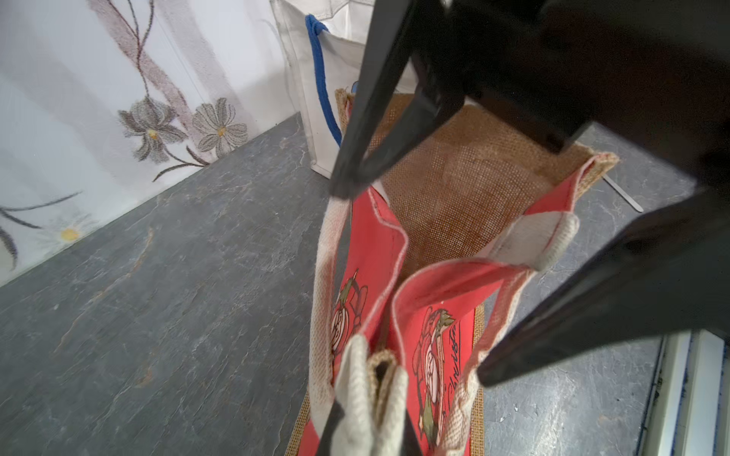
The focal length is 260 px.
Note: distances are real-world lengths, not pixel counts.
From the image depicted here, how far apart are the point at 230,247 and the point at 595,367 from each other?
47.7 cm

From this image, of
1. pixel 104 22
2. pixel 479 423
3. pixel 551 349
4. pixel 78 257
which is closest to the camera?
pixel 551 349

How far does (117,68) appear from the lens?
36.1 cm

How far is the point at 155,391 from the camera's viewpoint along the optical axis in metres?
0.280

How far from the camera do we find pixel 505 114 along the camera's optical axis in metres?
0.104

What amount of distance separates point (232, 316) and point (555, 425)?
37.7 cm

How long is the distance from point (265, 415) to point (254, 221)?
240 millimetres

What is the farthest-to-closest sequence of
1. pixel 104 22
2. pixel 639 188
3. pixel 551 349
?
pixel 639 188, pixel 104 22, pixel 551 349

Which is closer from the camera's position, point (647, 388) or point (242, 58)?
point (647, 388)

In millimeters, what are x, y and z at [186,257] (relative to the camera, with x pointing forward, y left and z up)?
(364, 265, -43)

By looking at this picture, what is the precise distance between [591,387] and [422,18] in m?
0.374

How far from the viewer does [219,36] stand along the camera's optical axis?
0.419 m

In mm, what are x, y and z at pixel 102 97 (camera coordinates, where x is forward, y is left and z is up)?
(364, 384, 171)

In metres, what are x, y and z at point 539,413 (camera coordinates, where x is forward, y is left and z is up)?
(0.265, -0.175, -0.184)

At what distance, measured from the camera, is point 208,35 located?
1.343 feet

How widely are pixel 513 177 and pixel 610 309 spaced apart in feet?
0.368

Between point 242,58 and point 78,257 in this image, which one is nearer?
point 78,257

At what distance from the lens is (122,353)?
299mm

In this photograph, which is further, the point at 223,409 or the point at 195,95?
the point at 195,95

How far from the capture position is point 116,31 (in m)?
0.344

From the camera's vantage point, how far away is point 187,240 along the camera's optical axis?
14.93 inches

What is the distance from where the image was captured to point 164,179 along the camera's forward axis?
1.469ft

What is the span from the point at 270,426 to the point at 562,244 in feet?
1.005
